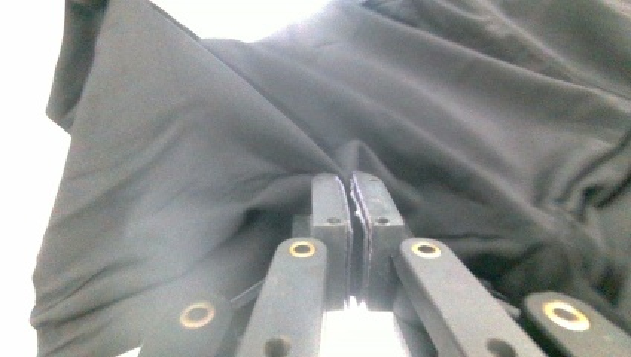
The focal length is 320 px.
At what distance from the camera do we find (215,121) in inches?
6.01

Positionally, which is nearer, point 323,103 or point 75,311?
point 75,311

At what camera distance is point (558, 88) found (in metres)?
0.169

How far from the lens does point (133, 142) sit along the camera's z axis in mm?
151

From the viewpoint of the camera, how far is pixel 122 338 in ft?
0.315

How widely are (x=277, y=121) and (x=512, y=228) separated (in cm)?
10.0

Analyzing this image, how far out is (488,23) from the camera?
0.650ft

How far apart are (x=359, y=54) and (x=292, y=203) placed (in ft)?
0.373

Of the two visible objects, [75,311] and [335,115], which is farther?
[335,115]

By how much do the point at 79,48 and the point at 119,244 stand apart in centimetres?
12.0

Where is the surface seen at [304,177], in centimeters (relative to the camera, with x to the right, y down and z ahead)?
(-0.4, 0.0, 13.3)

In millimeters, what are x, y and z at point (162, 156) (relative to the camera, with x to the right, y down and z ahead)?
(-71, -10, 150)

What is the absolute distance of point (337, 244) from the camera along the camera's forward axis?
3.02 inches

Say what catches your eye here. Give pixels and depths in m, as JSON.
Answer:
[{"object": "garment", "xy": [463, 97], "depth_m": 0.175}]

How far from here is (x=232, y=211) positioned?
129 mm

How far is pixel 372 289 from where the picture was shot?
78mm

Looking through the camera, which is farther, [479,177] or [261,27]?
[261,27]

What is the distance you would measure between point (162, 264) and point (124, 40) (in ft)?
0.413
